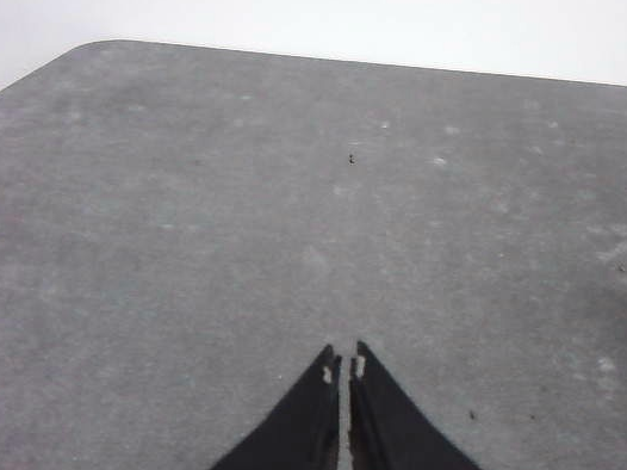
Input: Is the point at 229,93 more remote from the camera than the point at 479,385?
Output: yes
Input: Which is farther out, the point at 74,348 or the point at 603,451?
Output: point at 74,348
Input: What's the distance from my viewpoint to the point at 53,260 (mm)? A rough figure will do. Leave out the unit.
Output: 328
